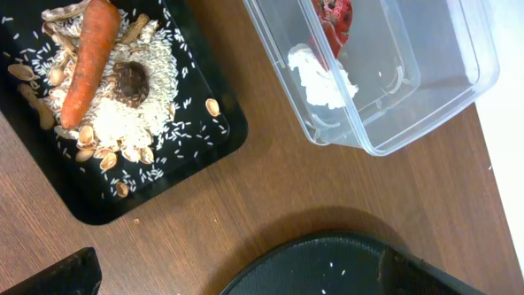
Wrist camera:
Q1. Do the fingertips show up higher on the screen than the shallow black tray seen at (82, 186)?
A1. No

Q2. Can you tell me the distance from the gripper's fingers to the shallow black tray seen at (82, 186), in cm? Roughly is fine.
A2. 25cm

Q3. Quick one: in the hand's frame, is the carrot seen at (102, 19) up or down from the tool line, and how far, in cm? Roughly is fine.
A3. 7cm up

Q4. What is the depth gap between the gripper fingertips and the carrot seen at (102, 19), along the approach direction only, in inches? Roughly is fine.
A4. 9in

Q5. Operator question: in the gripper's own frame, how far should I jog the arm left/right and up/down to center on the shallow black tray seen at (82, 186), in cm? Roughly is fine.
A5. 16cm to the left / 8cm down

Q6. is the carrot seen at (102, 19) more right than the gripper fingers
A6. No

